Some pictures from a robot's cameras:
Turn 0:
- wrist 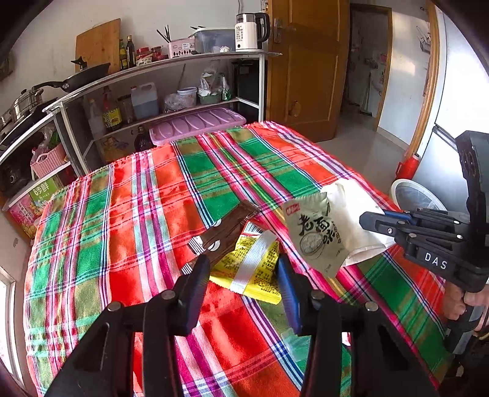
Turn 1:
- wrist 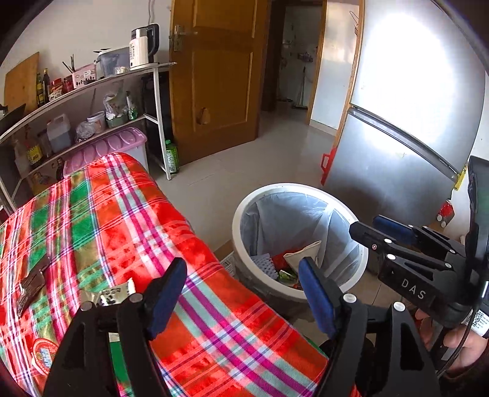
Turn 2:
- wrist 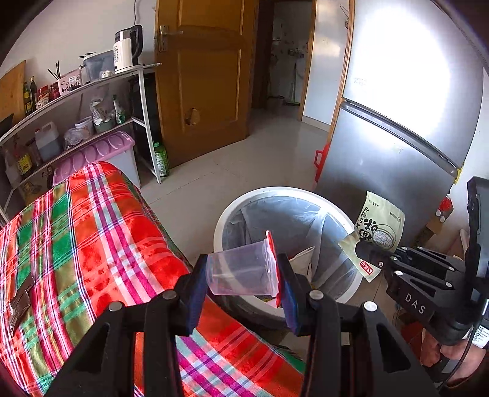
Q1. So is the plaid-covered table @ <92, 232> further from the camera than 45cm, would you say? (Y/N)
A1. N.

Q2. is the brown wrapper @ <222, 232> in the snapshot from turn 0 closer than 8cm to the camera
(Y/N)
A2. N.

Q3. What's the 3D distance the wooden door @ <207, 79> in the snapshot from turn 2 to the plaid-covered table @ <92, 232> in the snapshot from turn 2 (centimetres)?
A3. 121.4

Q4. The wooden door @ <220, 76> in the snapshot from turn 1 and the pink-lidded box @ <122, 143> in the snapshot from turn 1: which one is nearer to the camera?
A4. pink-lidded box

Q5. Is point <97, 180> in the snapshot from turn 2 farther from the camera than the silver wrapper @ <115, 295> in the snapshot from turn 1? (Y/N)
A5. Y.

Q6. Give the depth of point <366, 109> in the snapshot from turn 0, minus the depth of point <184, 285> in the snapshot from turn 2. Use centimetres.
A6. 258.1

